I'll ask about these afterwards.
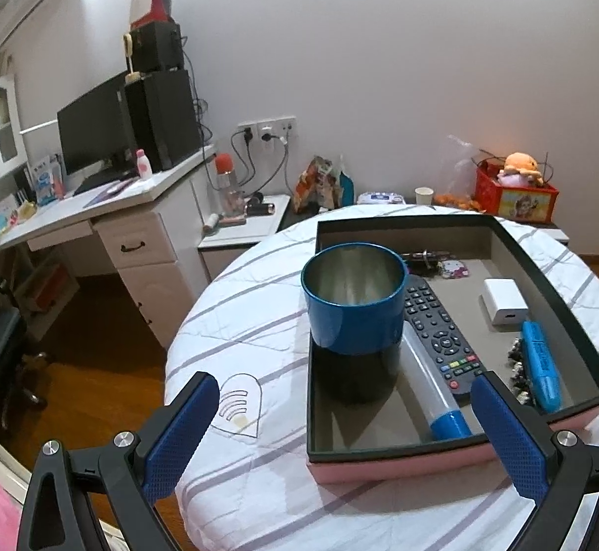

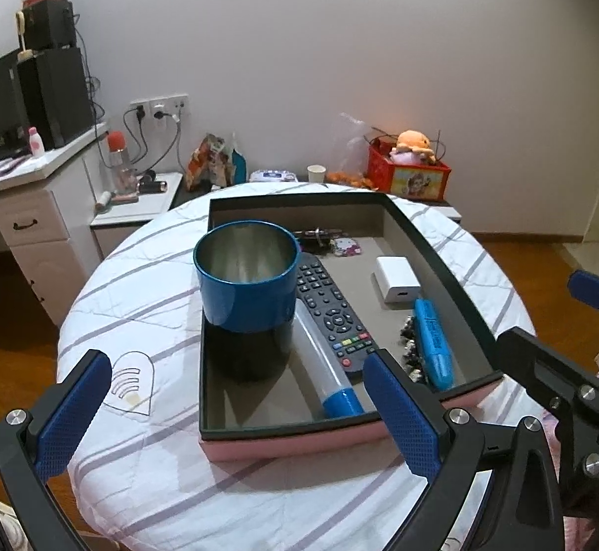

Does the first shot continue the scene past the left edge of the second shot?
yes

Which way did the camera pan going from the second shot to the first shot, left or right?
left

